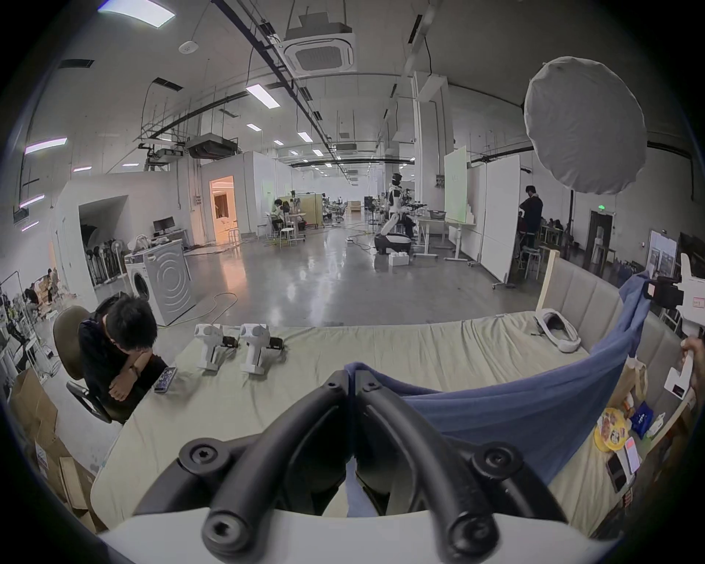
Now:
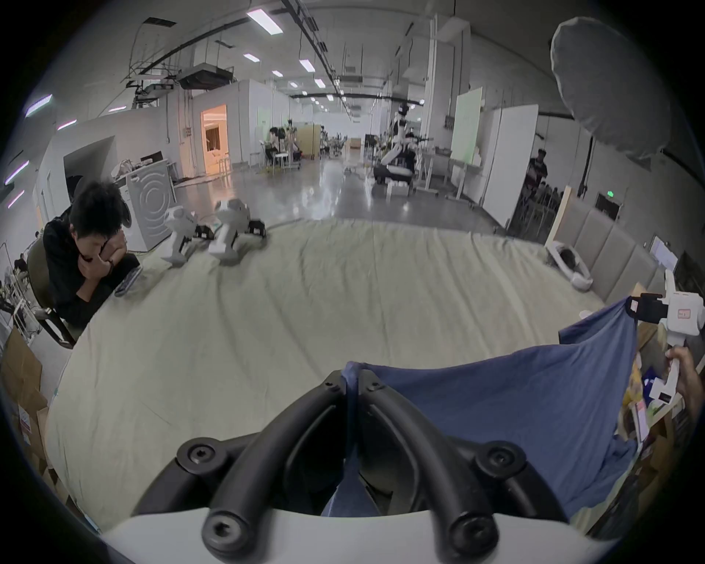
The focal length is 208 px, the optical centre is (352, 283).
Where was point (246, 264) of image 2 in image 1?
[271, 378]
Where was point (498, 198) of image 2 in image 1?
[494, 253]
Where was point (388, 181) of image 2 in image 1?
[389, 251]
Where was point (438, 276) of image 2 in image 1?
[429, 384]
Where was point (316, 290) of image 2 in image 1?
hidden
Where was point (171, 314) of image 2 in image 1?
[214, 425]
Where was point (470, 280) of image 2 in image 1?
[457, 382]
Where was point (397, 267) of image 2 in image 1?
hidden
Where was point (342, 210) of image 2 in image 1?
[348, 285]
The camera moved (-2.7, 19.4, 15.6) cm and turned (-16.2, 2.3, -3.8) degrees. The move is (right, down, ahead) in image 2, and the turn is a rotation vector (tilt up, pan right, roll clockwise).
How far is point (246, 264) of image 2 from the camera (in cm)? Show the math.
Match in image 1: (271, 378)
Lens distortion: too large to triangulate
Depth by eye ≈ 58.5 cm
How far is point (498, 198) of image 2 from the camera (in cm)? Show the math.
Match in image 1: (494, 253)
Lens distortion: too large to triangulate
Depth by eye ≈ 237.5 cm
